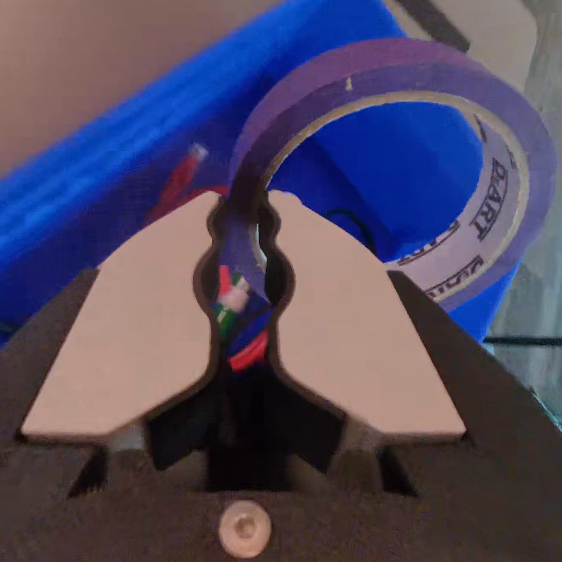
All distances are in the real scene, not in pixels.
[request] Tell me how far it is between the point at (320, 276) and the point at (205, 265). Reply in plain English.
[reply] Close to 2.5 cm.
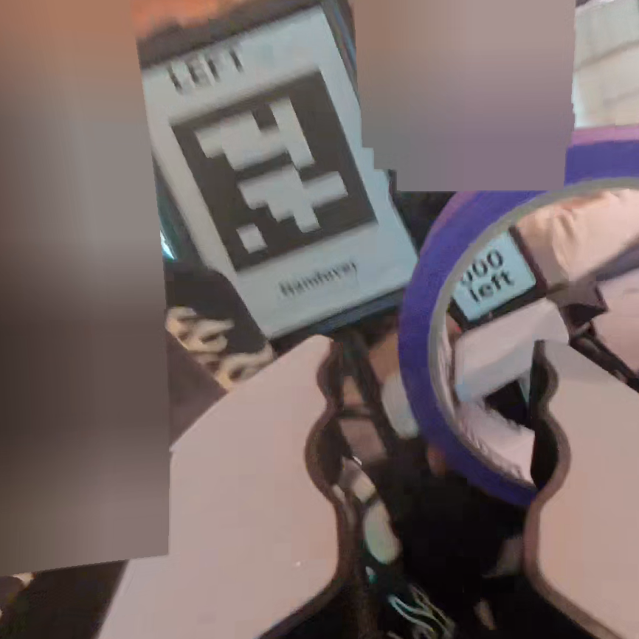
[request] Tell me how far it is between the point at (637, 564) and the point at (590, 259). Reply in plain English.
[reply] Close to 89.6 cm.
